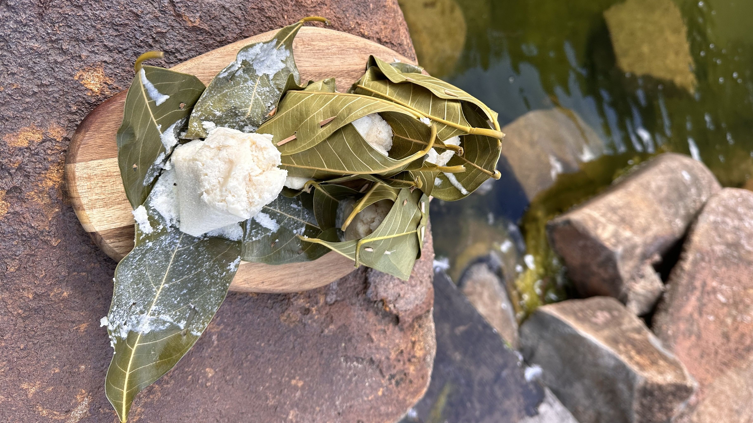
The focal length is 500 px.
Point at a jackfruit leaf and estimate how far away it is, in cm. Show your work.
Location: (162, 304)
Edges: (113, 406), (195, 238)
Span in the image = sqrt((195 - 113)^2 + (406 - 238)^2) = 187 px
True span ≈ 13.0 cm
Distance = focal length * true span / span in the image = 500 * 13.0 / 187 = 34.8 cm
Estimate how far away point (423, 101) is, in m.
0.366
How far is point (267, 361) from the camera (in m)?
0.455
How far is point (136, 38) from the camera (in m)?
0.381
